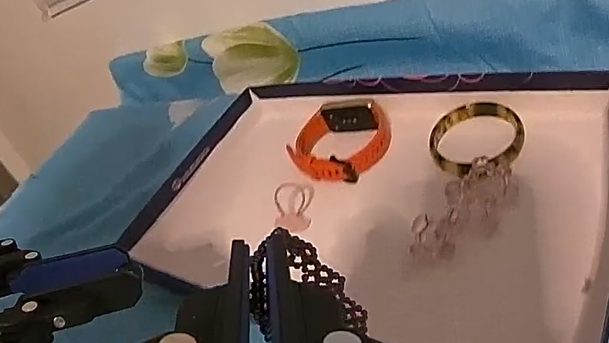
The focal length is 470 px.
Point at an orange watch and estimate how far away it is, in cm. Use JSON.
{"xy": [337, 116], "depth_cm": 33.8}
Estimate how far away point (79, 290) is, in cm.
18.4
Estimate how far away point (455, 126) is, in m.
0.294
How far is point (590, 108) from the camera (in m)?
0.236
